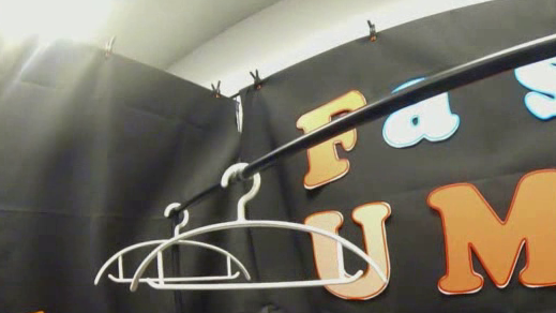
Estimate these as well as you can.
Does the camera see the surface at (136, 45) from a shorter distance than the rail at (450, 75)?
no
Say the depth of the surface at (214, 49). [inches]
Estimated at 122.5 inches.
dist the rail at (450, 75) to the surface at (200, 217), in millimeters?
Roughly 1086 millimeters.
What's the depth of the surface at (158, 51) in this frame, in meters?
Estimated at 3.216 meters.
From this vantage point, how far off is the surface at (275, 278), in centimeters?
122.2 centimeters.
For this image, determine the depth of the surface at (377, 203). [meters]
Approximately 1.020 meters.
